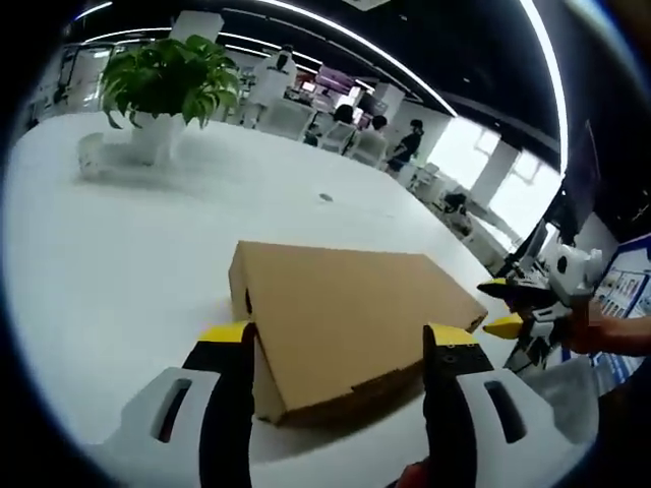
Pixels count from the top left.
> distance camera the point at (466, 264)
69.3 cm
> Estimate how far from the lens the point at (348, 301) is.
17.8 cm
> Say the depth of the point at (278, 159).
68.5 cm
